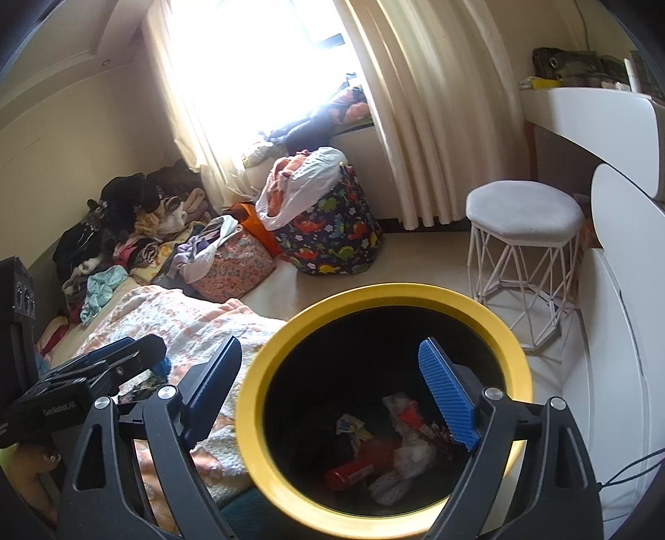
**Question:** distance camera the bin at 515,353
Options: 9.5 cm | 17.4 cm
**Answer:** 17.4 cm

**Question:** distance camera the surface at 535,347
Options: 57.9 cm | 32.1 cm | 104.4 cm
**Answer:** 57.9 cm

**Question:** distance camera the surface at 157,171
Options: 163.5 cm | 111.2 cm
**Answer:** 163.5 cm

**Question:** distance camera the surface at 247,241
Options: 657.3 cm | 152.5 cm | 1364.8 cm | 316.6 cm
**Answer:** 152.5 cm

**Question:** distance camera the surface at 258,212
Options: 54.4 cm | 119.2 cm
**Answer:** 119.2 cm

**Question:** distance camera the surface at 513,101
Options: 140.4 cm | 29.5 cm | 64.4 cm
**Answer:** 64.4 cm

